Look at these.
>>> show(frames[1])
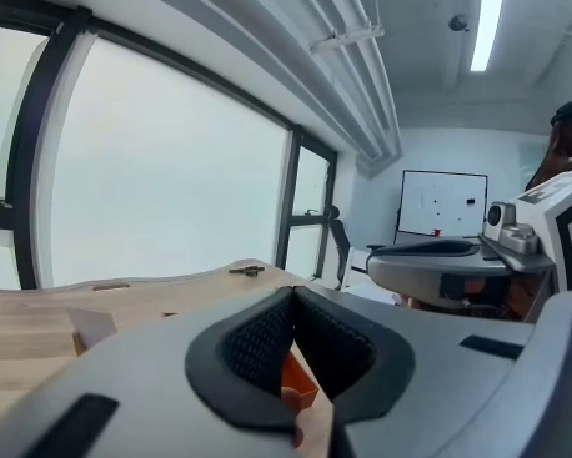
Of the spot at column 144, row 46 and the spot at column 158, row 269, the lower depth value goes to the spot at column 144, row 46.
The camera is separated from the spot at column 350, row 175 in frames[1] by 2.102 meters.
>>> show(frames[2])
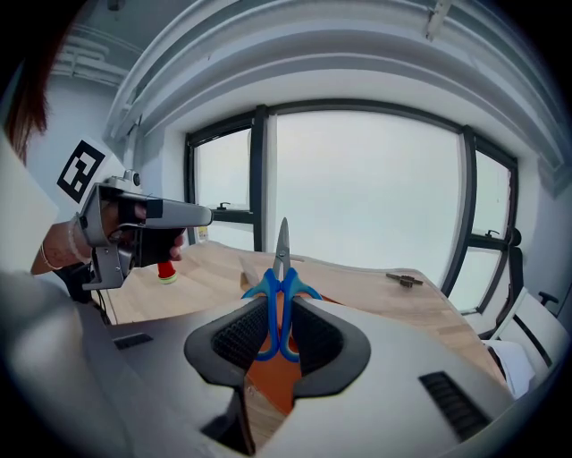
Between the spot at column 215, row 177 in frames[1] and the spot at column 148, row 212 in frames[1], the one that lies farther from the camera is the spot at column 215, row 177 in frames[1].
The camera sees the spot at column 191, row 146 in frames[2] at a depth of 1.096 meters.
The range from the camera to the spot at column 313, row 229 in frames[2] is 0.985 meters.
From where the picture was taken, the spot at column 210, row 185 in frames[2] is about 1.179 meters away.
